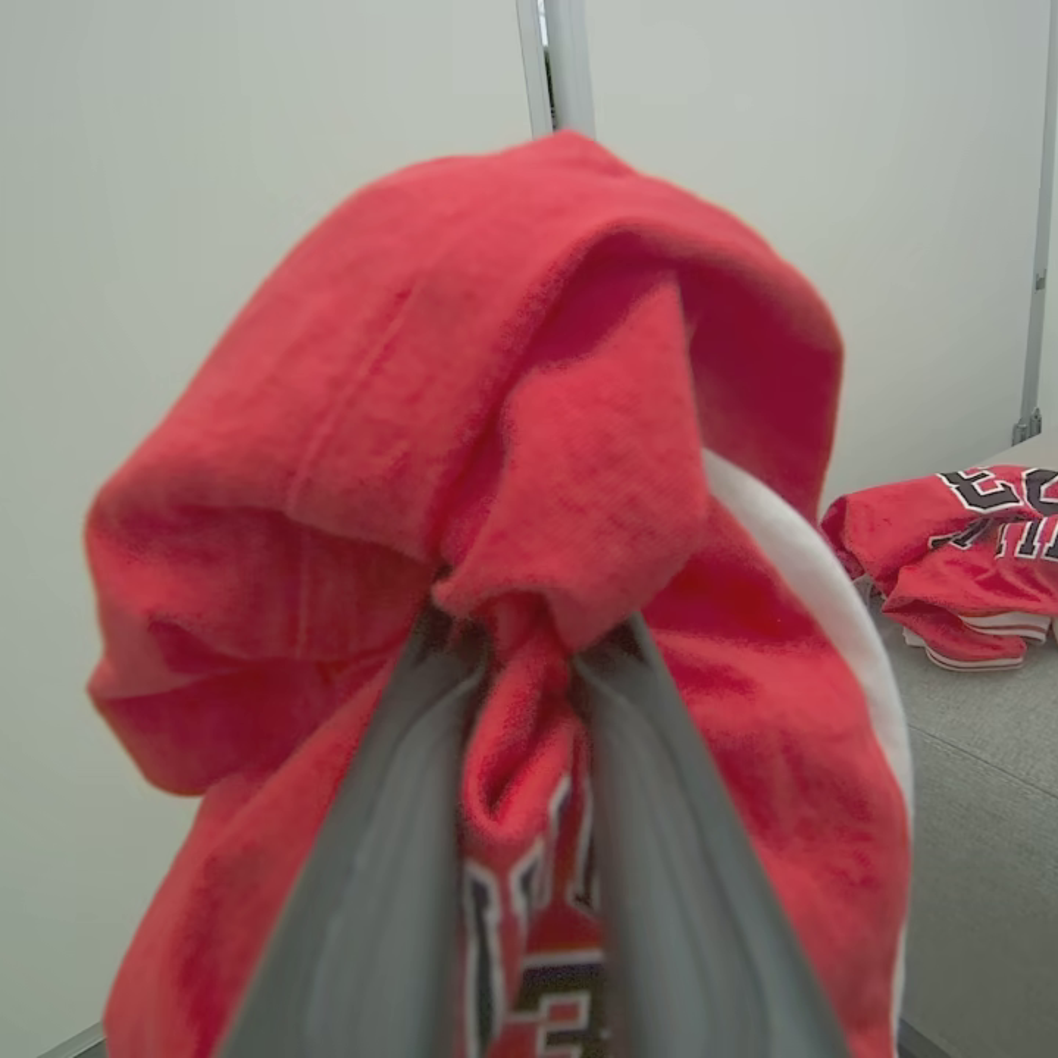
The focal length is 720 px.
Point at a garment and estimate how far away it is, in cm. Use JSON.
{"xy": [491, 428], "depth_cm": 8.4}
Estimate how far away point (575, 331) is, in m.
0.087
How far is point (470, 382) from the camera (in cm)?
8.2
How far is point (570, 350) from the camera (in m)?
0.086
